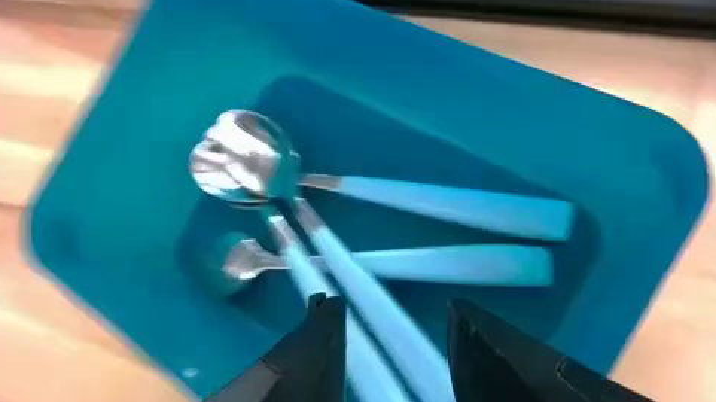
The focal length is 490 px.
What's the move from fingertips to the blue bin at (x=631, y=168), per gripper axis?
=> 6.7 cm to the right, 2.6 cm up and 4.1 cm forward
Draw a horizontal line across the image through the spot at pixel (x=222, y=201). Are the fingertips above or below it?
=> below
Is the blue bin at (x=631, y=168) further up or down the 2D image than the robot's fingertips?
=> up
